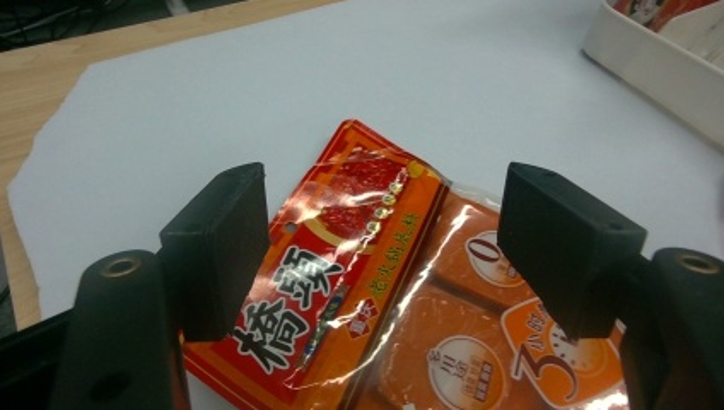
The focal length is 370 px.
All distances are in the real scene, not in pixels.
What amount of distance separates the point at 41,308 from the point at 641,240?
9.94 inches

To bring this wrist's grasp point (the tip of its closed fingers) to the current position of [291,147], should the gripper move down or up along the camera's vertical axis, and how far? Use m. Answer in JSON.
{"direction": "up", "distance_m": 0.037}

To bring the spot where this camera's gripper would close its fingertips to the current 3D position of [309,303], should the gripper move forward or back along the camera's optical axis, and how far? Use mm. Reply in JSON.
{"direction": "forward", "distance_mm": 86}

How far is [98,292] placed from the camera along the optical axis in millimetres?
64

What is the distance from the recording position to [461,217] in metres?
0.224

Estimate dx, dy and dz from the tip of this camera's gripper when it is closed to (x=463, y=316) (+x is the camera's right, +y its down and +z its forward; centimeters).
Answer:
(4.7, 6.1, 8.1)

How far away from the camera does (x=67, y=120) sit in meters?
0.261

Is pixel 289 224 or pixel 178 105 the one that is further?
pixel 178 105

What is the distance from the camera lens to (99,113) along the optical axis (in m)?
0.267

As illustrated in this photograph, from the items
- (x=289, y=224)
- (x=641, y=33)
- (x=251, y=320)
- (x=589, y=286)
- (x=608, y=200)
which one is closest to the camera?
(x=589, y=286)

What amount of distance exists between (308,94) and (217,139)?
0.270 ft

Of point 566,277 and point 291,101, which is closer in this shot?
point 566,277

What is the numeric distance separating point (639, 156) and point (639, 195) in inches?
1.80

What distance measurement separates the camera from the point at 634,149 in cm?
30.5

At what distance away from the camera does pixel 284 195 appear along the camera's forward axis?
24.3 cm

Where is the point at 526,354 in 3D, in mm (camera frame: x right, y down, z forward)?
(79, 72, 178)

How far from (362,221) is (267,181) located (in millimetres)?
72

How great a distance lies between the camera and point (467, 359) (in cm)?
17.5

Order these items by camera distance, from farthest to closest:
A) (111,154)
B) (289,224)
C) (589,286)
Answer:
(111,154) → (289,224) → (589,286)

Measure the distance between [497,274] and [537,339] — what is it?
3.7 cm

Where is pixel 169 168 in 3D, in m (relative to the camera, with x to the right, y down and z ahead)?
(-0.128, -0.025, 0.245)

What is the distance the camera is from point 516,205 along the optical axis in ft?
0.319

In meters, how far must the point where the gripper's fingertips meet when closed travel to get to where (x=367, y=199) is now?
0.128

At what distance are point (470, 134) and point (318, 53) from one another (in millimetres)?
155

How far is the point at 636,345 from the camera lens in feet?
0.223

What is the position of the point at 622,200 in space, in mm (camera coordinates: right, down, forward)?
(192, -4, 271)

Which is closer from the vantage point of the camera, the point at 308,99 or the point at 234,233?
the point at 234,233
